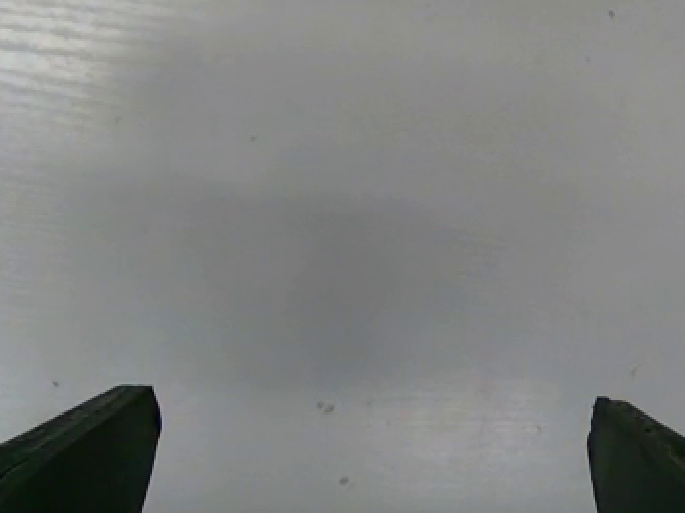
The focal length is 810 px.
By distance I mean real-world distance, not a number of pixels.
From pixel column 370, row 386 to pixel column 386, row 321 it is 3.3 centimetres.
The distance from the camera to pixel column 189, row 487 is 36.8 centimetres.
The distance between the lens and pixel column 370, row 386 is 37.7 centimetres.
